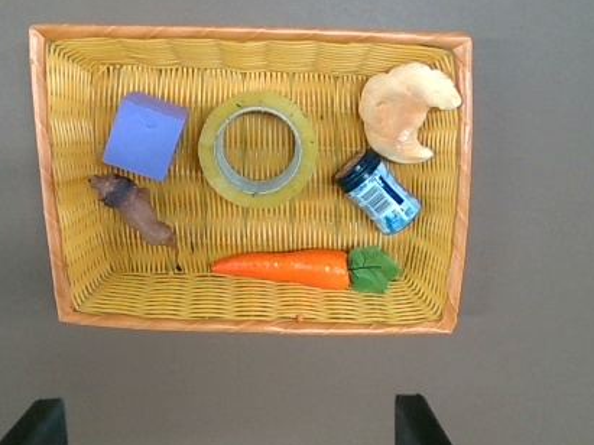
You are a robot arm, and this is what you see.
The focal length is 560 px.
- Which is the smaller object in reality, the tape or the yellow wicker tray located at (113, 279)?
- the tape
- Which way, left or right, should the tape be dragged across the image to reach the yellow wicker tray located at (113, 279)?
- left
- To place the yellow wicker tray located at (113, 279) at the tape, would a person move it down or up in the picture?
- up
